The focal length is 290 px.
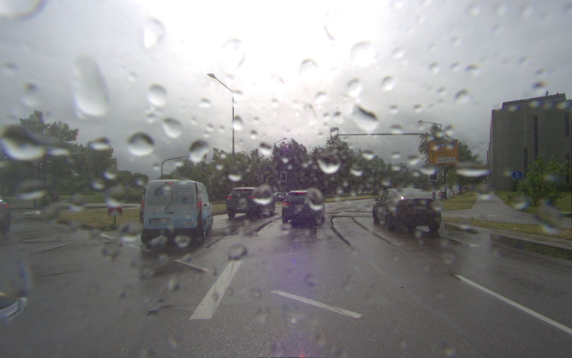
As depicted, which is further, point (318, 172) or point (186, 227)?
point (318, 172)

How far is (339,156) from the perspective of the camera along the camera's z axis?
222 feet

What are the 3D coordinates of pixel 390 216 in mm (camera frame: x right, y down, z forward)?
(4012, 1188, 11241)

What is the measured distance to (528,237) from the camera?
984cm

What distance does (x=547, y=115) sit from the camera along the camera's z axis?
7957 cm

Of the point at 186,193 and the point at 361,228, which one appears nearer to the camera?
the point at 186,193

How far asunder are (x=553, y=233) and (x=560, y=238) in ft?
2.51

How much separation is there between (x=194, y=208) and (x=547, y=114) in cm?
10419

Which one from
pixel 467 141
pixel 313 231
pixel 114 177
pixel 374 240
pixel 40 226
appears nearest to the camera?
pixel 374 240

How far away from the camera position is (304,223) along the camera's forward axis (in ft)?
44.9

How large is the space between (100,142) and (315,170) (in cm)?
4448

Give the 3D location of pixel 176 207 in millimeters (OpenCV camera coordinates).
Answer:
(-3053, 613, 8105)

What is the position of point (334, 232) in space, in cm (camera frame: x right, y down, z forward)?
(178, 172, 1091)

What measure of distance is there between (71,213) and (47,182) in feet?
74.8

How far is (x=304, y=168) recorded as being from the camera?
55.2 meters

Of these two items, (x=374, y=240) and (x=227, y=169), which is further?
(x=227, y=169)

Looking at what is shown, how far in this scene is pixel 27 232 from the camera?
10607 mm

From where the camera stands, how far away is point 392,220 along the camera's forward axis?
11.3 metres

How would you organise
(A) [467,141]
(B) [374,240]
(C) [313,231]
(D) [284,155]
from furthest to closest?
(D) [284,155]
(A) [467,141]
(C) [313,231]
(B) [374,240]

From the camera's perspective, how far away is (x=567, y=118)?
77309 mm

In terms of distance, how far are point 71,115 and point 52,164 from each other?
17.6 metres

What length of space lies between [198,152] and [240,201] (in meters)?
19.1

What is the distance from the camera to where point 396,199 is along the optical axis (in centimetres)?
1105
